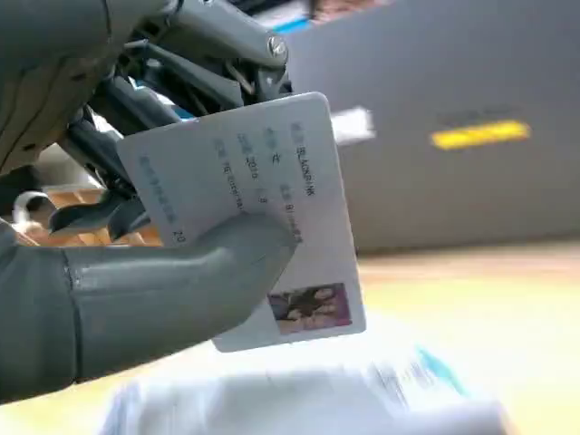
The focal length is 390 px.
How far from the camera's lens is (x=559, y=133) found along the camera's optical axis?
0.401 meters

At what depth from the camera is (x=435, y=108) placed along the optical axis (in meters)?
0.428

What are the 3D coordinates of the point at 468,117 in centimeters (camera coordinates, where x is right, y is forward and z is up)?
(18.7, 42.2, 10.5)

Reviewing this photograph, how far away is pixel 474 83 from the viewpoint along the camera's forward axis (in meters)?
0.413

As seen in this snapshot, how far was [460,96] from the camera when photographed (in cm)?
42.0

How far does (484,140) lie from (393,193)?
10.7cm

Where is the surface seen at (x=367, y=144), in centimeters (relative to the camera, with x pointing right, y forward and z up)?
(8.7, 45.3, 8.3)

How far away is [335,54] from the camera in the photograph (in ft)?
1.427

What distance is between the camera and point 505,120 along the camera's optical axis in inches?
16.26

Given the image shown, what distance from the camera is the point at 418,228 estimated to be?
462 millimetres

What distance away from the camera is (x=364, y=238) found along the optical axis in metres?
0.478

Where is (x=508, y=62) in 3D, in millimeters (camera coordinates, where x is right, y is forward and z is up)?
(216, 399, 153)

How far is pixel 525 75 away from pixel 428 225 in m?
0.176

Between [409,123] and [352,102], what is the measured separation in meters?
0.067

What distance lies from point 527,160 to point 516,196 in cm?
3.8

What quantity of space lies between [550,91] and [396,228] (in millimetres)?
201

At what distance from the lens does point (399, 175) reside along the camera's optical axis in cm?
45.4
